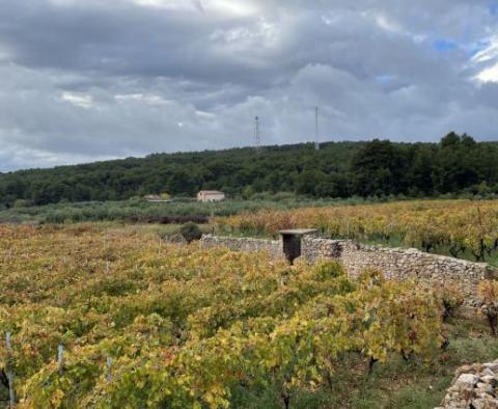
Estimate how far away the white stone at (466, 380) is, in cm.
603.1
